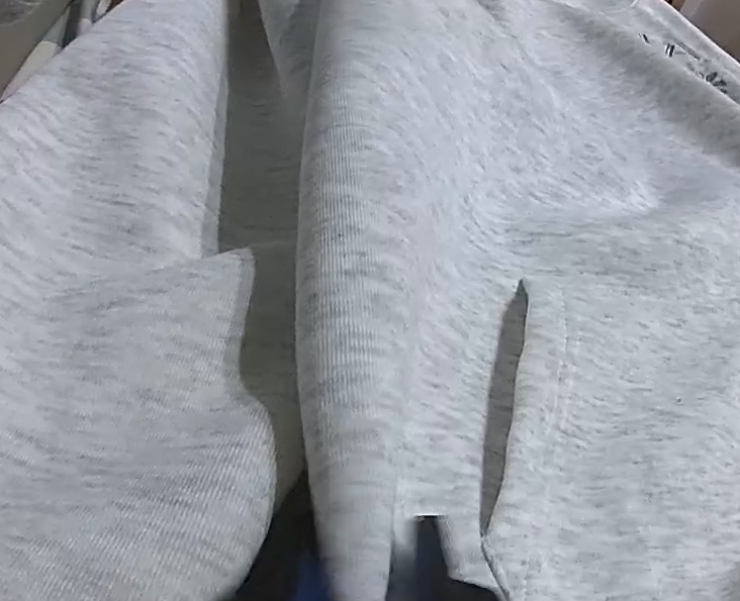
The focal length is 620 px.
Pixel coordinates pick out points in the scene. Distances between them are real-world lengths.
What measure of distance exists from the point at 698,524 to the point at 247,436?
0.412 ft

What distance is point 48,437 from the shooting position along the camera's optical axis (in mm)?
103

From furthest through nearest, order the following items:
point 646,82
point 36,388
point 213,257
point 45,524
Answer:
point 646,82 > point 213,257 > point 36,388 > point 45,524

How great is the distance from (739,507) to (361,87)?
15.9 centimetres

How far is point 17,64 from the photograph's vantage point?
209 millimetres

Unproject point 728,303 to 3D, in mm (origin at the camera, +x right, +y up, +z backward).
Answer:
(139, 2, -215)

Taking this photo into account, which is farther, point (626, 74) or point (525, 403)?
point (626, 74)

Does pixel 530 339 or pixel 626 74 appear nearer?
pixel 530 339

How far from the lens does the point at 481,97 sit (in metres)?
0.212

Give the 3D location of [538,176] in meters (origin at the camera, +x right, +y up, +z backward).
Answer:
(0.064, 0.048, -0.229)

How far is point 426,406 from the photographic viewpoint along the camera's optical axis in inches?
5.37

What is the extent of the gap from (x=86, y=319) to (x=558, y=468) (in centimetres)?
11.6

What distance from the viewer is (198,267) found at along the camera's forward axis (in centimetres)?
13.6

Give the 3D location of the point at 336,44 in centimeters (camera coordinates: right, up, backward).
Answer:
(-0.9, 7.0, -15.9)

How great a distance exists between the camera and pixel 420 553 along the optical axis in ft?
0.331

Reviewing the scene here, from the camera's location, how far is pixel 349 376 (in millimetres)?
110

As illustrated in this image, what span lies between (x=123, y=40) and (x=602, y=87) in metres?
0.252

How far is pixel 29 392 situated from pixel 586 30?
383 millimetres

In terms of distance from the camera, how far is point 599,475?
149mm

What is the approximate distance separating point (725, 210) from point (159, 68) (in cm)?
23.5

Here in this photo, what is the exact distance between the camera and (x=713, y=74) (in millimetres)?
374

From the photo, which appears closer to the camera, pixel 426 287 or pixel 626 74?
pixel 426 287

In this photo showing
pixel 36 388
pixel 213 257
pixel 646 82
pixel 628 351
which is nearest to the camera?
pixel 36 388
